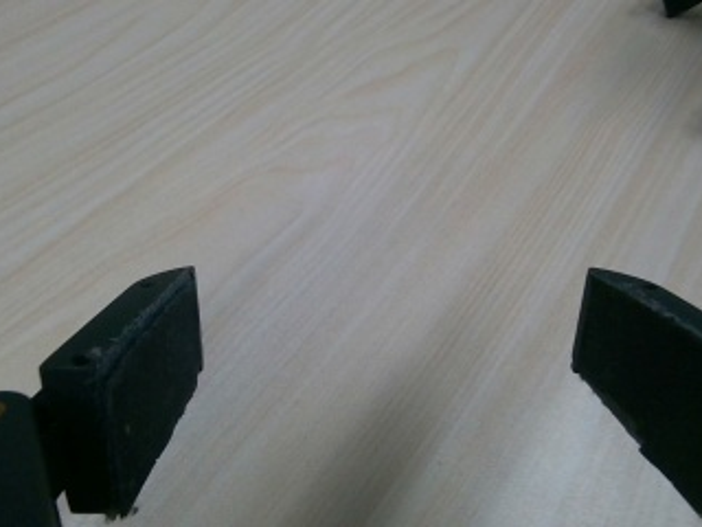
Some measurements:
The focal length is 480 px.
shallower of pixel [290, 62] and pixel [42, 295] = pixel [42, 295]
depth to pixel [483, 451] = 5.6 inches
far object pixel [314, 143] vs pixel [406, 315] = pixel [314, 143]
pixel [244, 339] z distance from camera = 6.1 inches
